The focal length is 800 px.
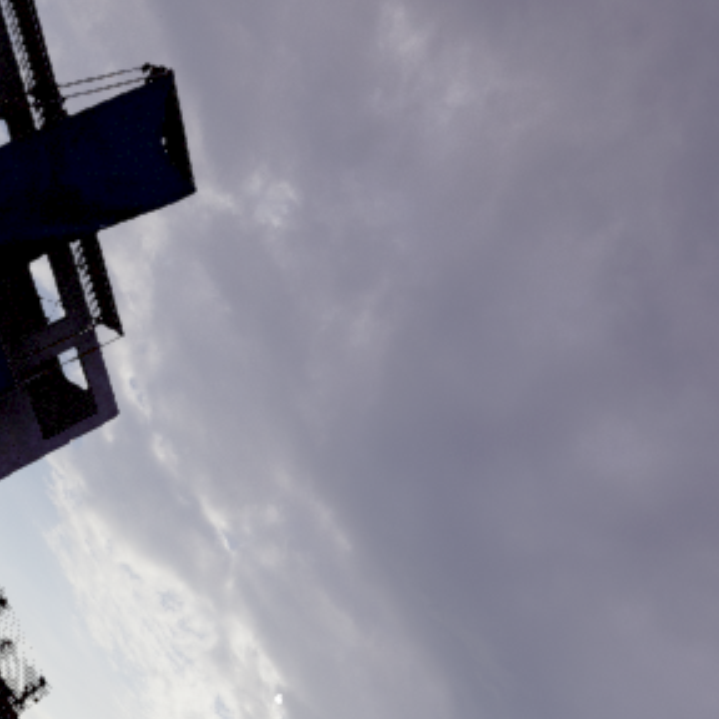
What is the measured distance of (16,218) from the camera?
2357 cm

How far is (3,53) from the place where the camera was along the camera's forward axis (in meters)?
24.0

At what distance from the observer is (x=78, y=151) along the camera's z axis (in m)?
24.4

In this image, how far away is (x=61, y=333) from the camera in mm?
28198

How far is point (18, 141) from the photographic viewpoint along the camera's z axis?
23.0 meters

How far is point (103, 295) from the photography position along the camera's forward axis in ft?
91.6

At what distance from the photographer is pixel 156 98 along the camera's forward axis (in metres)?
25.9
